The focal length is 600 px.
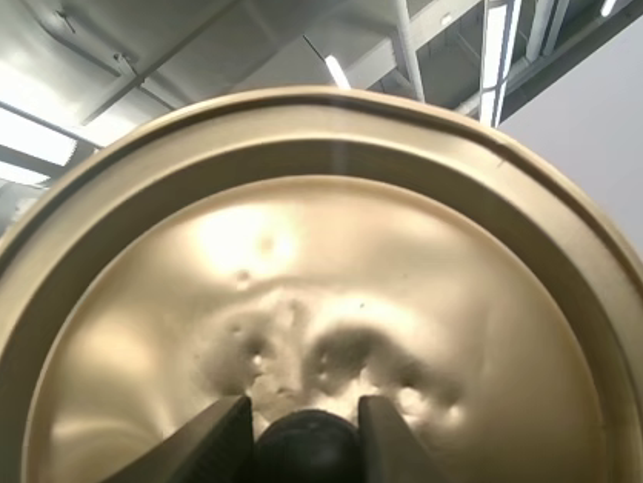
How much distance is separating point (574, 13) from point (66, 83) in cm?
263.8

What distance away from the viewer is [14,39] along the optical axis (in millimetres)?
1977

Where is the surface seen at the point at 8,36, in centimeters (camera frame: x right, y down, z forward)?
(-97.4, -64.0, 196.7)

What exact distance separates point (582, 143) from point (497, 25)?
2.22 meters

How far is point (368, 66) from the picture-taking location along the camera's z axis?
10.186 feet

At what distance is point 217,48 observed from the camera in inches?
90.14

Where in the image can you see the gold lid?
(329, 242)

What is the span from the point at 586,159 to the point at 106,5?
71.87 inches

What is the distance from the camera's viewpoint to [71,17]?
1.97 meters

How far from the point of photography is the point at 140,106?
2.41 m

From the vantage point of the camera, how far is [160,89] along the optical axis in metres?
2.37

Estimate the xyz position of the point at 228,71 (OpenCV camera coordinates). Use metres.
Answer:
(-0.361, -0.665, 2.414)

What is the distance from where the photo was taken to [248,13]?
2.19 meters

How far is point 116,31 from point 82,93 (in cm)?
30.1

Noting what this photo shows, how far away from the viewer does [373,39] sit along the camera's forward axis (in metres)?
2.93
